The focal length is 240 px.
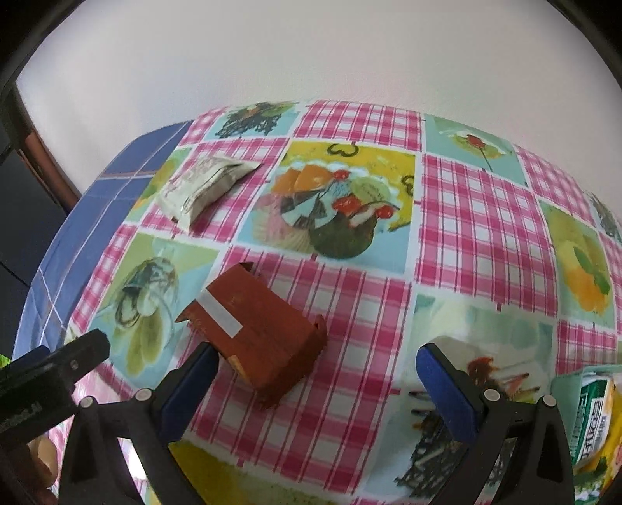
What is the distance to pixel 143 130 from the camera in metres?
0.356

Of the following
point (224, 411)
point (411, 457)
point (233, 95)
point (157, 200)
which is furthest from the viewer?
point (233, 95)

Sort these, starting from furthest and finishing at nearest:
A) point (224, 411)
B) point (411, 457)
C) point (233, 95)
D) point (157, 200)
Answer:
point (233, 95)
point (157, 200)
point (224, 411)
point (411, 457)

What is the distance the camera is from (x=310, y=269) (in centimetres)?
14.5

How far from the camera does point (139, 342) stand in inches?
5.27

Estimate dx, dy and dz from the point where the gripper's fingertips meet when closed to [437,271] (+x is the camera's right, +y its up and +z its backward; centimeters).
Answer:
(7.3, 3.8, -0.4)

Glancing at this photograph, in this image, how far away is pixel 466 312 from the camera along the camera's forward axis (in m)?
0.120

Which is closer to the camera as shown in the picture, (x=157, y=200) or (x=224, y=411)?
(x=224, y=411)

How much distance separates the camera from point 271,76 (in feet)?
0.741

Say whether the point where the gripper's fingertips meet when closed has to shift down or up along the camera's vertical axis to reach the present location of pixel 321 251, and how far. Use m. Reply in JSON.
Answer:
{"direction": "up", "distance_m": 0.050}

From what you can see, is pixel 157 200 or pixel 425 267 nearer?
pixel 425 267

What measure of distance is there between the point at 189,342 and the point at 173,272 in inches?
2.31

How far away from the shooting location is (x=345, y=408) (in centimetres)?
10.7

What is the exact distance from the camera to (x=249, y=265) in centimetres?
15.0

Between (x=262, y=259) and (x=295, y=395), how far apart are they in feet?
0.283

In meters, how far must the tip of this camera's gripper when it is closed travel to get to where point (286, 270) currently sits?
0.046

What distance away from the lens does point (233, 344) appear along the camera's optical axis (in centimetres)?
10.2

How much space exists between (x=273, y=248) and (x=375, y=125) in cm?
16.1

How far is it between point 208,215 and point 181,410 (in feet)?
0.499

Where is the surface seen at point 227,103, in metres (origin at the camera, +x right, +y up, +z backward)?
(-0.133, 0.256, -0.275)

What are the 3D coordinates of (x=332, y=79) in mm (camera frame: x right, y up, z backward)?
(20, 229, -213)

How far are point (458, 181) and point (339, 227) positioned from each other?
0.111 metres

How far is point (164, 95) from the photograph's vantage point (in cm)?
27.4

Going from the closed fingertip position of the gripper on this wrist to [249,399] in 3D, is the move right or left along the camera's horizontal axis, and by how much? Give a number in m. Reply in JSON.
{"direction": "left", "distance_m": 0.037}

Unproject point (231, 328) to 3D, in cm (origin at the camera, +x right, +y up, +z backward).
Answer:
(-3.9, -2.6, -10.6)

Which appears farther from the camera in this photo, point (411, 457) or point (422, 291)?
point (422, 291)

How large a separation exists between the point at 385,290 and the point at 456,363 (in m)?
0.060
